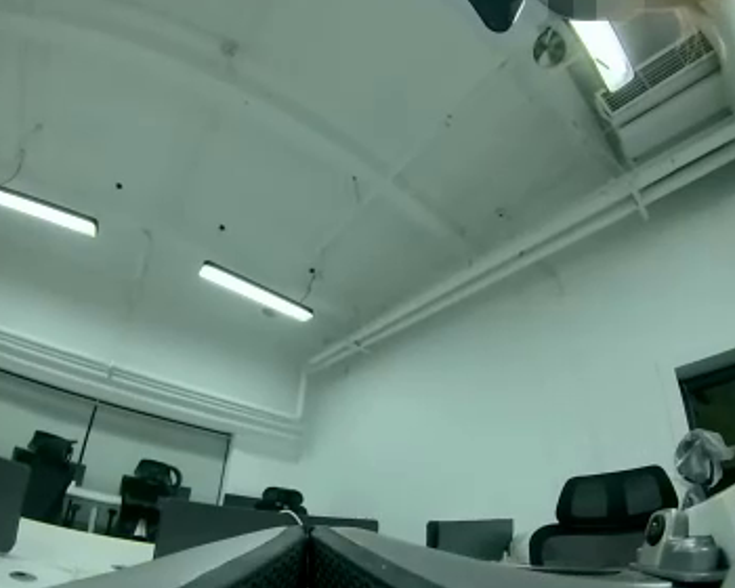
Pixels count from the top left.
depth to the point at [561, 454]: 76.0 inches
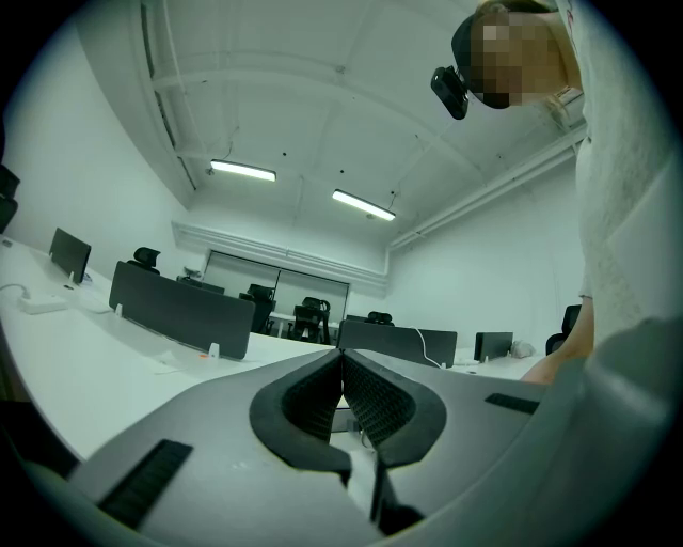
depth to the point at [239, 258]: 133.9 inches
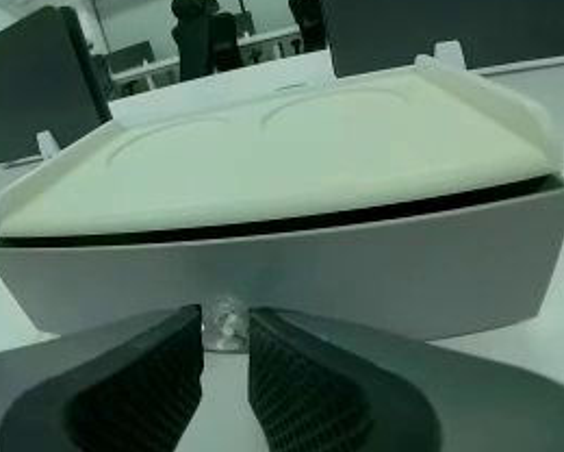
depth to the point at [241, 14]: 103.8 inches
